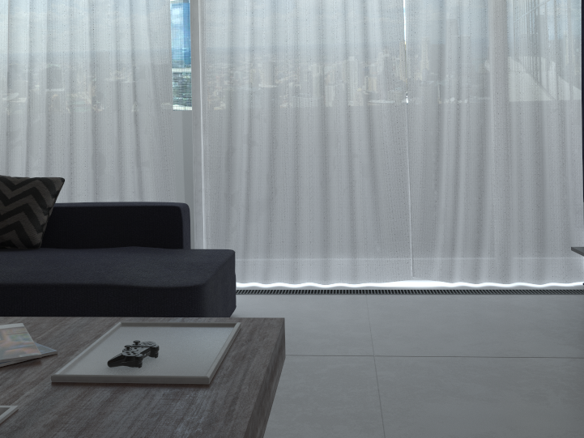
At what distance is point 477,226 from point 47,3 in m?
2.68

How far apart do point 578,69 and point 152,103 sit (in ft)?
7.58

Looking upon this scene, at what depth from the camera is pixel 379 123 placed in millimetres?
3863

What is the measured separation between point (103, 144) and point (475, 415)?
8.71 ft

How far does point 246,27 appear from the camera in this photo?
12.7 feet

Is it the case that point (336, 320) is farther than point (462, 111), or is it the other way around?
point (462, 111)

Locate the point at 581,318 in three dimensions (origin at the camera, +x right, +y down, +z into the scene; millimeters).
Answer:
(1238, 419, 3183)

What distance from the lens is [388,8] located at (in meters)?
3.78

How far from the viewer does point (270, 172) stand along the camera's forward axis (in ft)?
12.7

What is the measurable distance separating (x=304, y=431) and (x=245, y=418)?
0.87 meters

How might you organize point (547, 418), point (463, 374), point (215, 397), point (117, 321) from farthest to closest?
1. point (463, 374)
2. point (547, 418)
3. point (117, 321)
4. point (215, 397)

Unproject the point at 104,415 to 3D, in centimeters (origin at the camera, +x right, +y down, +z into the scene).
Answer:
(-31, 32, 121)

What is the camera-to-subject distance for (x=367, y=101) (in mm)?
3790

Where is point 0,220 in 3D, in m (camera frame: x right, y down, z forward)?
(-1.33, 0.01, 3.24)

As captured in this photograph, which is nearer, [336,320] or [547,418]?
[547,418]

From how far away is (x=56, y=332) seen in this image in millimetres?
1740

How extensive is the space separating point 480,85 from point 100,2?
7.08 ft

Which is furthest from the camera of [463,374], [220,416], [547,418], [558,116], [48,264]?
[558,116]

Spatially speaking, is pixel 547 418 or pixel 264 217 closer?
pixel 547 418

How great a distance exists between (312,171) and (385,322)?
108 cm

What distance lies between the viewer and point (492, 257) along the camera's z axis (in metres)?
3.90

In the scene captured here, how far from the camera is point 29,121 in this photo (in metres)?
4.02

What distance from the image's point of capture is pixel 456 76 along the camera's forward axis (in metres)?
3.78
